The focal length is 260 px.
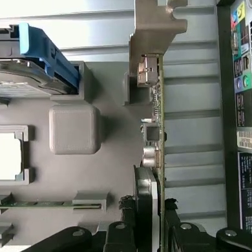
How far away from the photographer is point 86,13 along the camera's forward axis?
0.294m

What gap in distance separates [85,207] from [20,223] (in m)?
0.085

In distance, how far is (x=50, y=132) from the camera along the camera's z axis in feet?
0.493

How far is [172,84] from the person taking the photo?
0.959ft

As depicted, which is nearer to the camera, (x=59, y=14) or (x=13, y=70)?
(x=13, y=70)

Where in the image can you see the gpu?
[154, 123]

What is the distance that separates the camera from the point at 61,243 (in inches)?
3.61

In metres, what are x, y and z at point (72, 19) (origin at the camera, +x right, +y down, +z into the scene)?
(-0.062, -0.122, 0.295)

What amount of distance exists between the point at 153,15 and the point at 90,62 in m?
0.180

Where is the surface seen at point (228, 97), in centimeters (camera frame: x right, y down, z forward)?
(11.2, -3.1, 27.4)

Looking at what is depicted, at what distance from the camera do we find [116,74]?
28.8 centimetres

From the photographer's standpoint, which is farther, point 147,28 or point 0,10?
point 0,10

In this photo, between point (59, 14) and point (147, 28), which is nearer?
point (147, 28)

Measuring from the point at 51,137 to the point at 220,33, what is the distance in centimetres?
22.0

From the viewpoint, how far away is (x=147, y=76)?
0.144 meters

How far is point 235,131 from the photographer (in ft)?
0.897

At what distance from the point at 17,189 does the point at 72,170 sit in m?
0.065

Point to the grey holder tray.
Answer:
[102,168]

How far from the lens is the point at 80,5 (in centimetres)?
29.5
